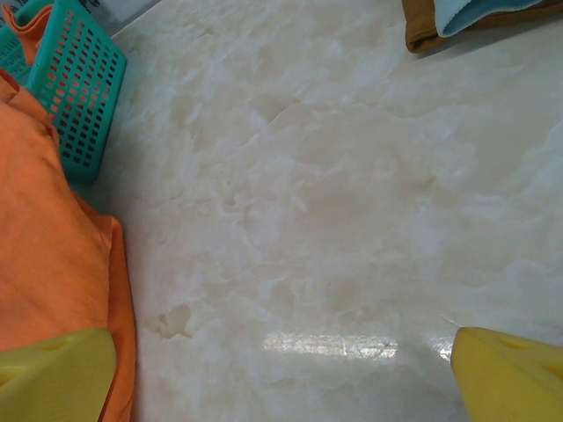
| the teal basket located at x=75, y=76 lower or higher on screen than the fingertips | higher |
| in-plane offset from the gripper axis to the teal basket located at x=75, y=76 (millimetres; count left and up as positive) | [237, 44] |
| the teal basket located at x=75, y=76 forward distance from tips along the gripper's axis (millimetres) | 356 |
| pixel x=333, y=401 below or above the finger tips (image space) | below |
